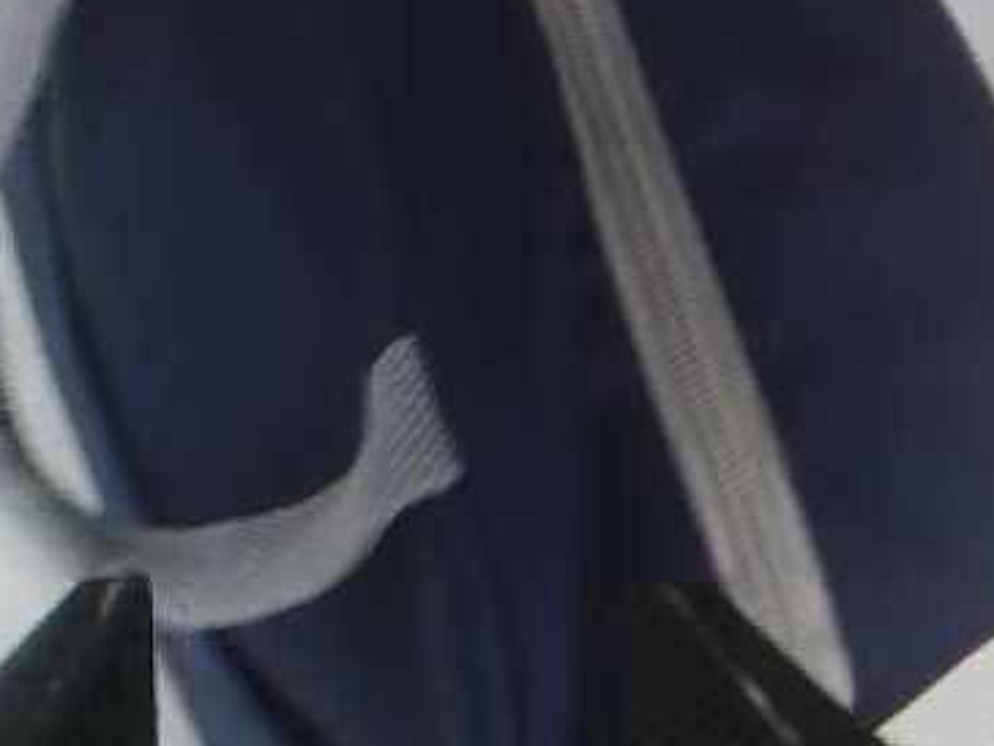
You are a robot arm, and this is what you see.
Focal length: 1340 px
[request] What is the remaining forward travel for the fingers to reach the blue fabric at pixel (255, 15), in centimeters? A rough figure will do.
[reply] Around 11 cm forward.
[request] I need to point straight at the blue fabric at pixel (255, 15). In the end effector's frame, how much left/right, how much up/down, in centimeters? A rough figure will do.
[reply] Shift 2 cm left and 4 cm up.
